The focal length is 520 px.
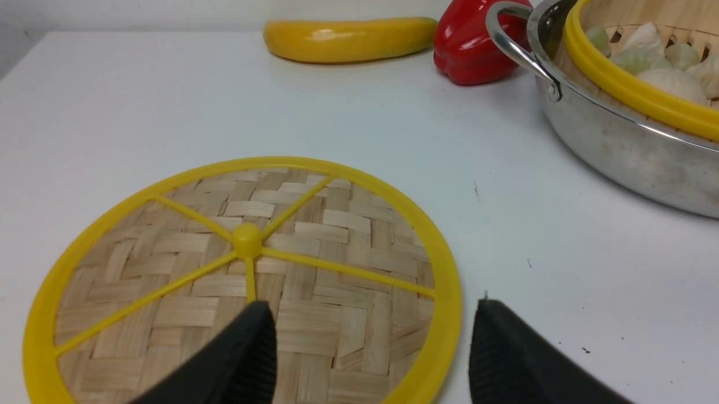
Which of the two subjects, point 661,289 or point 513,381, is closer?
point 513,381

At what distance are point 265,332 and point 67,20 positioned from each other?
0.535 meters

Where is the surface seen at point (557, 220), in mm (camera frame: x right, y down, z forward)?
(129, 12, 339)

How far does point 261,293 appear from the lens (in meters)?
0.252

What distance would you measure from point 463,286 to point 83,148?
285 mm

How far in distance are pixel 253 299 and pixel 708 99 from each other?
339 millimetres

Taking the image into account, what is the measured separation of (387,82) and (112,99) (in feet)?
0.755

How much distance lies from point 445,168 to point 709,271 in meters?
0.174

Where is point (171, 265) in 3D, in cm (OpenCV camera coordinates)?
(-9.6, 3.3, 26.8)

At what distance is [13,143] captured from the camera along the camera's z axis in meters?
0.384

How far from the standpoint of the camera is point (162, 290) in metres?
0.256

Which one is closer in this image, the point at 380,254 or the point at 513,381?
the point at 513,381

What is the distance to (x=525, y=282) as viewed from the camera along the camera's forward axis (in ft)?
0.981

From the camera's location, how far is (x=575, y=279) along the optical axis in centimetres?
30.2

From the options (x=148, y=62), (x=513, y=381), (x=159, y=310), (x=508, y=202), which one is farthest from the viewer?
(x=148, y=62)

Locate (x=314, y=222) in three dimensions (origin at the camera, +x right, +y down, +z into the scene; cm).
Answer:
(-2.5, 1.2, 29.4)

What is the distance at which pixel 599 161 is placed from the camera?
0.344 m

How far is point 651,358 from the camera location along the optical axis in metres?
0.265

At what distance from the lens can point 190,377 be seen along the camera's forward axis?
3.26 inches

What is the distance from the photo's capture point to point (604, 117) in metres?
0.311

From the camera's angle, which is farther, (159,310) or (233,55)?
(233,55)

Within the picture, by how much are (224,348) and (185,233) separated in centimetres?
20.6

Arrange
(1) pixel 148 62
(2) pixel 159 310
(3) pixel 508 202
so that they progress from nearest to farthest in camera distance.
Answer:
(2) pixel 159 310
(3) pixel 508 202
(1) pixel 148 62
